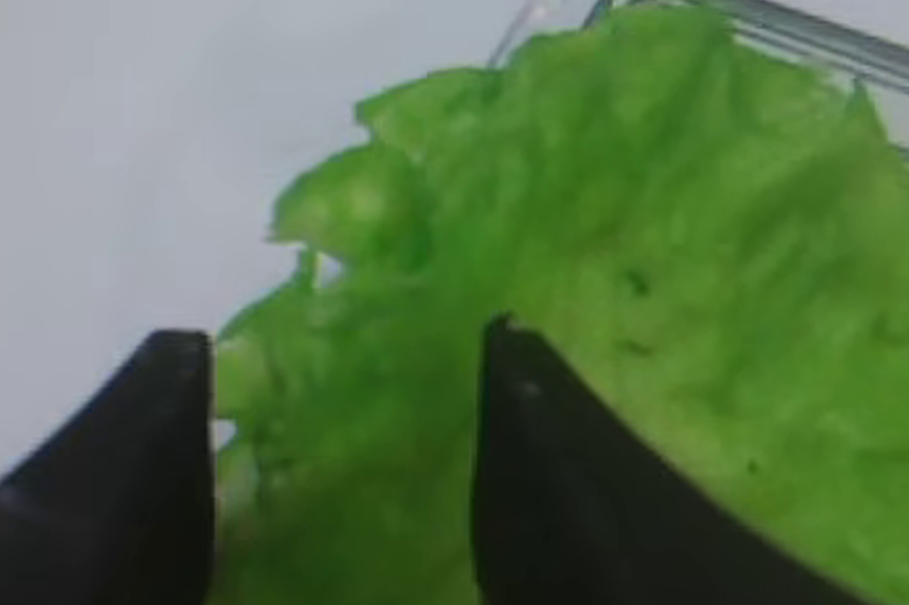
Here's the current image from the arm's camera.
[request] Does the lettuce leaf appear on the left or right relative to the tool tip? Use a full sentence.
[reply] With the gripper as reference, the lettuce leaf sits to the right.
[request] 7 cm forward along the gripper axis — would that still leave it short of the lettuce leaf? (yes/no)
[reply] No
